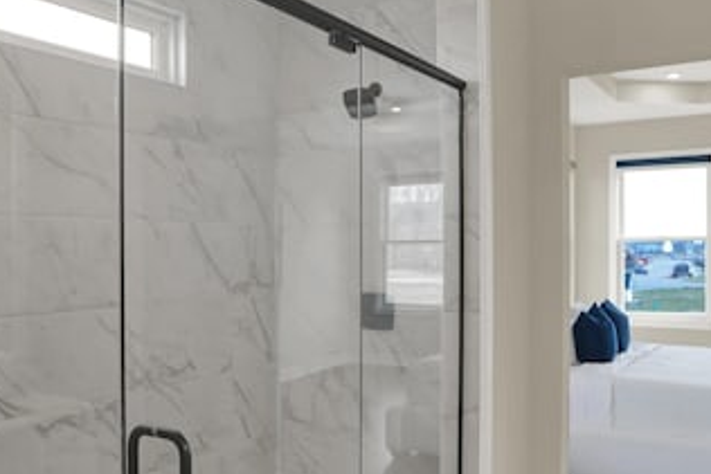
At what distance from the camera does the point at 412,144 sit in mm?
2361

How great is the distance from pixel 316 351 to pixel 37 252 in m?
0.90

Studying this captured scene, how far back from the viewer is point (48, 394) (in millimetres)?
1824

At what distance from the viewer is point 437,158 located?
2434 mm

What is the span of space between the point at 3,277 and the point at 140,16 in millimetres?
817

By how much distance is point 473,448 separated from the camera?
249cm

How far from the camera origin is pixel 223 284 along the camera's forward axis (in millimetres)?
2001

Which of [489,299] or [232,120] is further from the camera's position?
[489,299]

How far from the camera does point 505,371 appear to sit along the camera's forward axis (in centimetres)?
265

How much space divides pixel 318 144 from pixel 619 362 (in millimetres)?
3325

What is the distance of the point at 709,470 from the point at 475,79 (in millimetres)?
2853

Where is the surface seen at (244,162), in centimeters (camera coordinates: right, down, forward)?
(-33, -21, 206)

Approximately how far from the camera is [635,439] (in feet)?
14.2

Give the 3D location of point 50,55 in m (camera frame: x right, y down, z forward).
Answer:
(-0.76, -0.46, 1.71)

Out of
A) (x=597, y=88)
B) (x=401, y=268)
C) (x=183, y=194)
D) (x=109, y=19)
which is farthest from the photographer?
(x=597, y=88)

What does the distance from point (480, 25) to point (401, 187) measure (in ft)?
2.04

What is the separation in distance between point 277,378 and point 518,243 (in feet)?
3.54

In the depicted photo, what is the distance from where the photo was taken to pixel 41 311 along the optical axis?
182cm

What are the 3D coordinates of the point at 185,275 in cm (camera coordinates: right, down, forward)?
(-44, 10, 181)

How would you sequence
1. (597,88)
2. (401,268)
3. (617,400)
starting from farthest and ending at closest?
(597,88) → (617,400) → (401,268)

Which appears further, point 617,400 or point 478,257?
point 617,400

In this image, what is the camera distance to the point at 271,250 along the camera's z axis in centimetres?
214

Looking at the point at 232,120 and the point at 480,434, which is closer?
the point at 232,120
